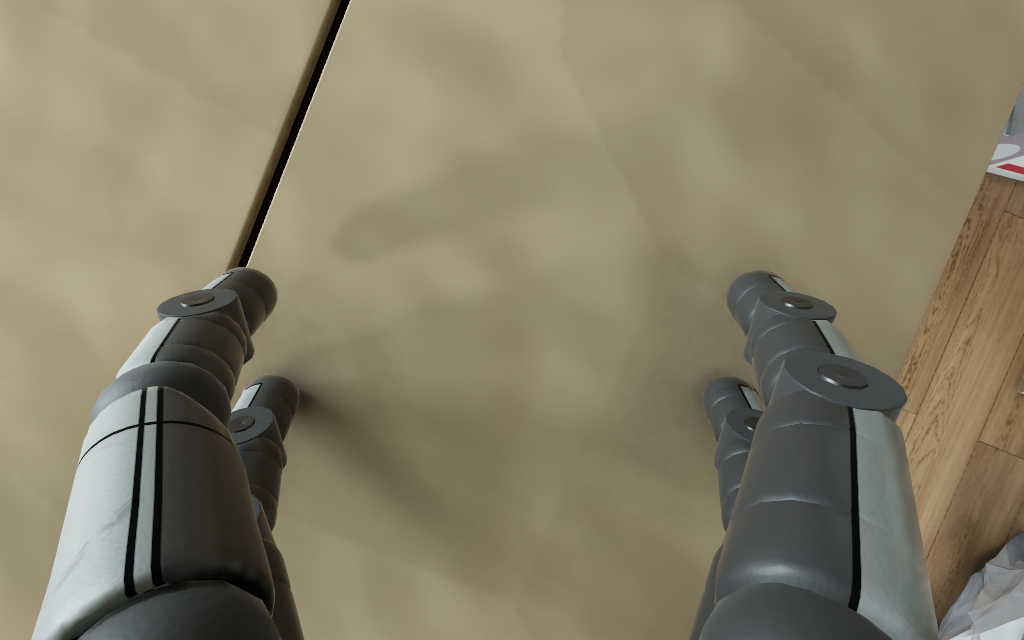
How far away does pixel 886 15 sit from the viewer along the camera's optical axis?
148 millimetres

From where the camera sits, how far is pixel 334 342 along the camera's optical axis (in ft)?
0.485

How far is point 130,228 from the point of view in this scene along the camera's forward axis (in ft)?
0.477

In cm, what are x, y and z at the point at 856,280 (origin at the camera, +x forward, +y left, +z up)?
(15.0, -12.0, 1.4)

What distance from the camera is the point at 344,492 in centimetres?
14.9

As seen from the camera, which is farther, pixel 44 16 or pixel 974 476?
pixel 974 476

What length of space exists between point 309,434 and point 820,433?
145mm

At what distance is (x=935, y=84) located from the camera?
0.149 m

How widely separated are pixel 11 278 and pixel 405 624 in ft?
0.585

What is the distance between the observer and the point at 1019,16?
14.8cm

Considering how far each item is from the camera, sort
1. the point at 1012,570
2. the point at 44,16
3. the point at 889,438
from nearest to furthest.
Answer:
the point at 889,438, the point at 44,16, the point at 1012,570

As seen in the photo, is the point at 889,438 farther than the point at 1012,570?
No

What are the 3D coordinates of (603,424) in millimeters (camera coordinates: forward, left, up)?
(150, -32, -36)

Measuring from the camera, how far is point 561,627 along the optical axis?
15.2cm

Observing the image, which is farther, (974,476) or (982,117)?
(974,476)

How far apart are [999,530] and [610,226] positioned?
184.1cm

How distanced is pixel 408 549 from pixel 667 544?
91 mm

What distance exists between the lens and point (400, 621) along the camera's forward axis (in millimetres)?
151

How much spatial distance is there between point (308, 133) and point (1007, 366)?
71.63 inches

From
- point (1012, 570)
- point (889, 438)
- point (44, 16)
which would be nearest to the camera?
point (889, 438)

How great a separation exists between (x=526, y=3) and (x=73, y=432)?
212 millimetres

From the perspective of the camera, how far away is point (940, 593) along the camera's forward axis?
122.9 cm

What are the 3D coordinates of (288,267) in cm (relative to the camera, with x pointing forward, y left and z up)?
(14.7, 7.6, 1.8)
